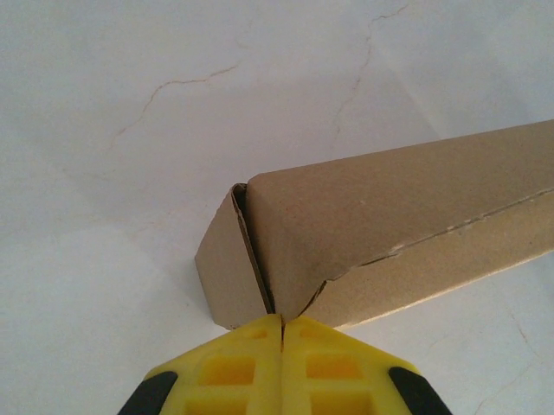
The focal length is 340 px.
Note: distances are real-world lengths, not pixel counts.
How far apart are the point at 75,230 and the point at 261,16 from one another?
24.9 cm

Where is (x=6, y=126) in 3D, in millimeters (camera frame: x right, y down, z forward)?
(-187, -55, 232)

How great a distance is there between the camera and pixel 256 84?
11.82 inches

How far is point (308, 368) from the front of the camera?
0.07 metres

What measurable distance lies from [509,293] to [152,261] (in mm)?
324

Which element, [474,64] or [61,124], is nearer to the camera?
[61,124]

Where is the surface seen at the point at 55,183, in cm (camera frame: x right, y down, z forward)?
(-15.2, -1.6, 23.2)

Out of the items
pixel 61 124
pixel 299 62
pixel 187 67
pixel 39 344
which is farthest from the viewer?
pixel 299 62

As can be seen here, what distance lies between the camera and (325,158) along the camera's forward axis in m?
0.30

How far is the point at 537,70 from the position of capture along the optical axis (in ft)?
1.41

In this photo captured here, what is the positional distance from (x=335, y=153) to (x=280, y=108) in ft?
0.21

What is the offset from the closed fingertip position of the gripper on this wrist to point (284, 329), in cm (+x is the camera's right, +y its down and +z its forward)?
(0.0, -0.5, -1.2)

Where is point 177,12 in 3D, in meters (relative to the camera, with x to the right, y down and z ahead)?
(-0.088, -0.170, 0.295)

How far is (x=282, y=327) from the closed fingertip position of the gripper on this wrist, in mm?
12

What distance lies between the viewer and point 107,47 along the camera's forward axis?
0.880 feet

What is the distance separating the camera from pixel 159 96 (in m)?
0.27

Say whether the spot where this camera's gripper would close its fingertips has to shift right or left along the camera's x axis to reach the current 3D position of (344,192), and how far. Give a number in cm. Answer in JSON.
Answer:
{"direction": "right", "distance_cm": 1.9}

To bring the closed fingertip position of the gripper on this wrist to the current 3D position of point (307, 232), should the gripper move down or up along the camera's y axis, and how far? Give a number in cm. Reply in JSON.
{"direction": "up", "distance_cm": 2.8}

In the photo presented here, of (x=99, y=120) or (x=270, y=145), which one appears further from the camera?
(x=270, y=145)

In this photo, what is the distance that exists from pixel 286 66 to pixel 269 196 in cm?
24.7

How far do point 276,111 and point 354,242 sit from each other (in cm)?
23.2

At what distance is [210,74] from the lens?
289 millimetres

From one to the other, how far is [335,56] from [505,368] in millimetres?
329

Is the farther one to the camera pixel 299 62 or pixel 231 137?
pixel 299 62

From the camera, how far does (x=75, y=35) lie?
26.3 centimetres

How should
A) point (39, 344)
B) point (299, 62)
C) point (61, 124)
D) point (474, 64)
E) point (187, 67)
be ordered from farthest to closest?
point (474, 64) → point (299, 62) → point (187, 67) → point (61, 124) → point (39, 344)

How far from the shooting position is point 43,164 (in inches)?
9.15
